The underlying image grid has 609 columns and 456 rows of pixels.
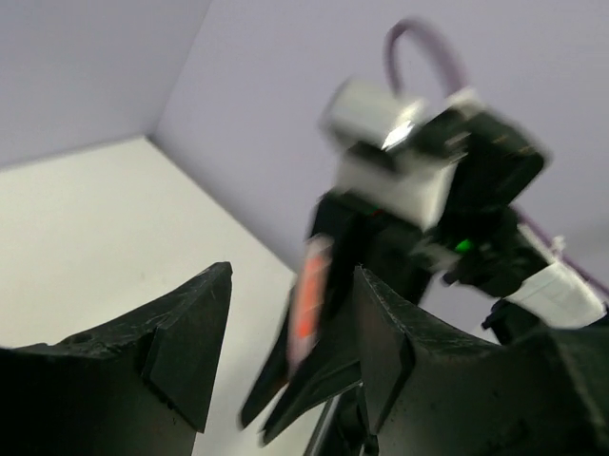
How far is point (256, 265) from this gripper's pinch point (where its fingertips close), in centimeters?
69.4

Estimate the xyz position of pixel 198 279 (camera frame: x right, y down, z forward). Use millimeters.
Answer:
(-34, 16, 121)

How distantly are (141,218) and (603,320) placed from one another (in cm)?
73.6

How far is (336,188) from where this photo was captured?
0.208 meters

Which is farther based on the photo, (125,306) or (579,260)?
(579,260)

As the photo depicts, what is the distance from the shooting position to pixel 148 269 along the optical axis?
0.668m

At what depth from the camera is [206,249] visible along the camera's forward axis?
2.557 feet

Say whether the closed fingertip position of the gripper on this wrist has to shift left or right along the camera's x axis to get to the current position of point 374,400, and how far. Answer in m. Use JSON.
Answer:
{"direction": "right", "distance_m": 0.025}

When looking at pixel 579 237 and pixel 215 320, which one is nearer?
pixel 215 320

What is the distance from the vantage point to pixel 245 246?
0.856m

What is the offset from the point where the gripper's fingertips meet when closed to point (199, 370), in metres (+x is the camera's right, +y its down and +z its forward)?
(-0.024, 0.024, -0.043)

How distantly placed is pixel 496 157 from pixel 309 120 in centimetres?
59.6

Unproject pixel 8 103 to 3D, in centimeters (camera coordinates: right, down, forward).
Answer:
(-44.8, -19.4, 55.9)

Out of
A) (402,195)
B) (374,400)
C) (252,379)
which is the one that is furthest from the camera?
(252,379)

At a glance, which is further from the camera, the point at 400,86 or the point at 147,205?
the point at 147,205

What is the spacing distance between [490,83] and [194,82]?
610 millimetres

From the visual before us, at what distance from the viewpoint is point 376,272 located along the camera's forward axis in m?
0.183

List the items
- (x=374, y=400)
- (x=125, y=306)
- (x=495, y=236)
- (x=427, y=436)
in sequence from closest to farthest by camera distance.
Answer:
(x=427, y=436), (x=374, y=400), (x=495, y=236), (x=125, y=306)

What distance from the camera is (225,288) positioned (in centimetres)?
14.1

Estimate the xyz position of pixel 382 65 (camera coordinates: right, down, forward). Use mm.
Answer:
(142, -305, 681)

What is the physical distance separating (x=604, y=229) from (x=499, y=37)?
0.374 m

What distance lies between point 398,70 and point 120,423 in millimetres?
717

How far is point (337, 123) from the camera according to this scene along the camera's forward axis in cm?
16.5

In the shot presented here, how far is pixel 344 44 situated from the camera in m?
0.692

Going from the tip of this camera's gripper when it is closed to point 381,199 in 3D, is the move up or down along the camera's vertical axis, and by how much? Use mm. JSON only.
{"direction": "up", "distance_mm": 33}

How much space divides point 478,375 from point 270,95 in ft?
2.644

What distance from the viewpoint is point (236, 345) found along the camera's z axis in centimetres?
66.6
